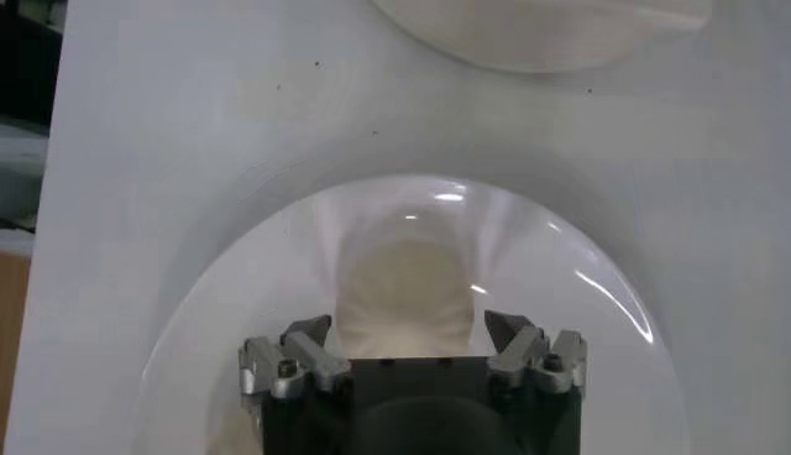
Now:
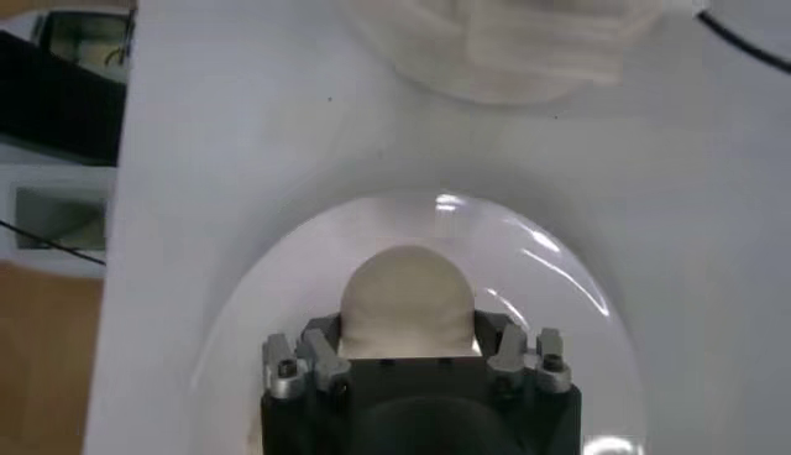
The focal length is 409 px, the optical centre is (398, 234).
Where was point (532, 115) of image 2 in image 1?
[559, 87]
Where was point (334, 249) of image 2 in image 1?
[314, 241]
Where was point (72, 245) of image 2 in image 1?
hidden
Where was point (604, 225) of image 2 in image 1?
[642, 222]
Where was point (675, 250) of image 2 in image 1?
[726, 254]
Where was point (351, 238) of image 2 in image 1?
[335, 229]
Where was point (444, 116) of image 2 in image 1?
[453, 85]
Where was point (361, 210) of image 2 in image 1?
[348, 196]
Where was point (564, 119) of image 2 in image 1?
[597, 93]
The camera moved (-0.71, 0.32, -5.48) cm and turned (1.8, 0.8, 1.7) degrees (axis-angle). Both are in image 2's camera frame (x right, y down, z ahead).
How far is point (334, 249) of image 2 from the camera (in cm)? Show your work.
Same point in image 1: (314, 241)
Lens distortion: small
Without the rotation = (314, 241) rotated by (-1.8, -0.8, -1.7) degrees = (308, 256)
Disparity in x = 308 - 334 = -26 px
Pixels from centre = 308 - 398 = -90 px
Depth = (focal length · move right - pixels from centre · move ahead) / disparity = (409 · (-0.71) - (-90) · (-5.48)) / (-26) = (-290.39 - 493.2) / (-26) = -783.59 / (-26) = 30.1 cm
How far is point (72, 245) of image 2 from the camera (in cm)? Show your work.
Same point in image 1: hidden, so can't triangulate
Depth ≈ 87.5 cm
